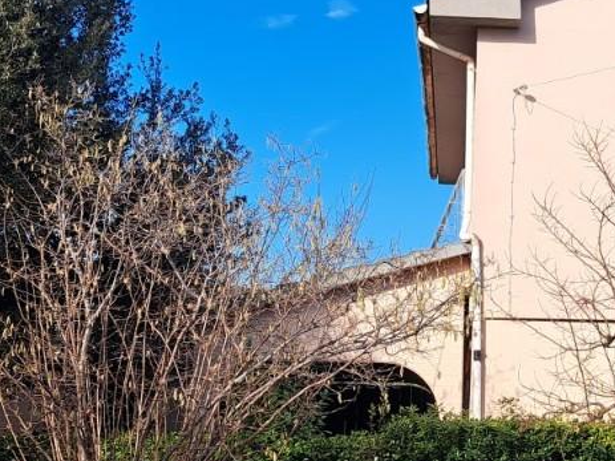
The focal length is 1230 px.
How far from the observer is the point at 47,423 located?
9.87 metres

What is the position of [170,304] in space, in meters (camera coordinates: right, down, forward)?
(-1.20, 0.68, 11.70)

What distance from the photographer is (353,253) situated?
1190cm

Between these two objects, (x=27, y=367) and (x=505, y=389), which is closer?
(x=27, y=367)

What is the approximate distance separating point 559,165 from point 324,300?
326 cm

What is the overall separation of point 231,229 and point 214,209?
2.09ft

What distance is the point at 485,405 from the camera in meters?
12.8

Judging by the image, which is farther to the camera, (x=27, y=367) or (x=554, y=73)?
(x=554, y=73)

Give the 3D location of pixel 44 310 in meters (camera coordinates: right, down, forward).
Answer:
(-2.12, 0.67, 10.91)

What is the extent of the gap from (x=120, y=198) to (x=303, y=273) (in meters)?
2.01

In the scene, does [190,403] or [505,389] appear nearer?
[190,403]

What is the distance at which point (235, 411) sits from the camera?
996cm

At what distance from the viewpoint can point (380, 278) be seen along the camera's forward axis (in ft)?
40.5

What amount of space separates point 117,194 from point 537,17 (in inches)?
192

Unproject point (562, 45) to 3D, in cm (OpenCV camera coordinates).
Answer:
(280, -205, 1341)

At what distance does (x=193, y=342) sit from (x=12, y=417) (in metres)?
1.53

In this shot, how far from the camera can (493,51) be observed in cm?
1343

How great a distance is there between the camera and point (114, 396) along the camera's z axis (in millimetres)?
10830

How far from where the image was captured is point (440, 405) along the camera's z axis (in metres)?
12.8

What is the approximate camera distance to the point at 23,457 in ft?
34.2

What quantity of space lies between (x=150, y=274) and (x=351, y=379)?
232cm
